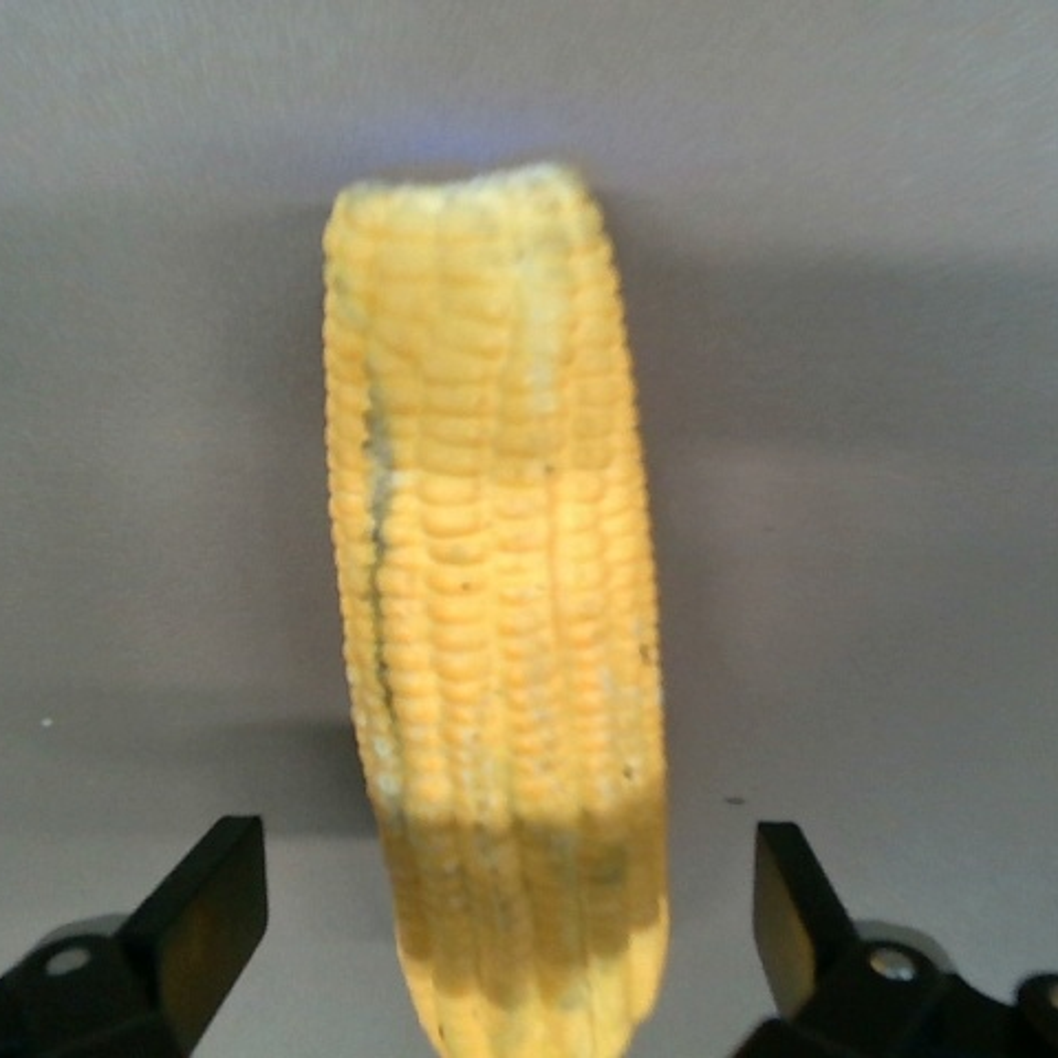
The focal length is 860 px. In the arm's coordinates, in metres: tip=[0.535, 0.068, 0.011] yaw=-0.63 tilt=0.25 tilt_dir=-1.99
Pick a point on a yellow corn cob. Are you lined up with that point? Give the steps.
Yellow corn cob: pixel (497, 629)
Spot straight below the gripper: (518, 842)
Offset right in the picture ≈ -0.001 m
Offset up in the picture ≈ 0.059 m
Picture right, in the arm's axes = (cos(yaw), sin(yaw)) = (cos(-0.63), sin(-0.63)) = (0.808, -0.589)
Picture up, in the arm's axes = (-sin(yaw), cos(yaw)) = (0.589, 0.808)
Move = offset right × picture right + offset up × picture up = -0.001 × (0.808, -0.589) + 0.059 × (0.589, 0.808) = (0.034, 0.048) m
New position = tip + move = (0.535, 0.068) + (0.034, 0.048) = (0.569, 0.116) m
Distance to move = √(0.034² + 0.048²) = 0.059 m
Lined up (within 0.02 m)? 0.059 ≥ 0.02, so no
